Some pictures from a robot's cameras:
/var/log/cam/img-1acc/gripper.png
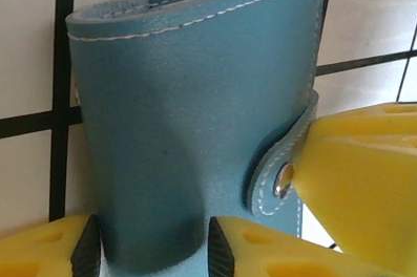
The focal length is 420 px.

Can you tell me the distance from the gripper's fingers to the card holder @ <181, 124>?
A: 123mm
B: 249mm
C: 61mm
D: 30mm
D
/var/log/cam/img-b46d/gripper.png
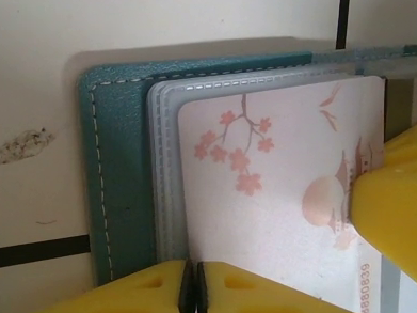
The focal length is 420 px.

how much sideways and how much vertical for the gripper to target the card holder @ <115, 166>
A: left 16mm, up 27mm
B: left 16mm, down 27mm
A
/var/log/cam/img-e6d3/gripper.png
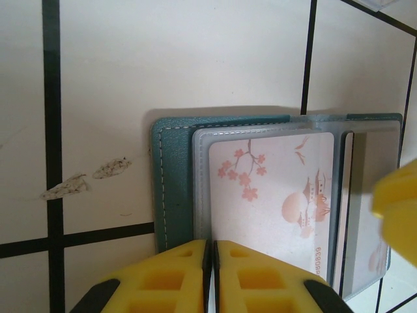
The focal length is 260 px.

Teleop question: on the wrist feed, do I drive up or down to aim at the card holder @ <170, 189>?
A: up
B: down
A
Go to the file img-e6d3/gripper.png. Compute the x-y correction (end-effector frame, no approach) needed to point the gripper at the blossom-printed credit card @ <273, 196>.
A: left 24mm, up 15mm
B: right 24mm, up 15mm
B
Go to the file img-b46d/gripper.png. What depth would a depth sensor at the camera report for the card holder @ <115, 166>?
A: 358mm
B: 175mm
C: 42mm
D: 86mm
D
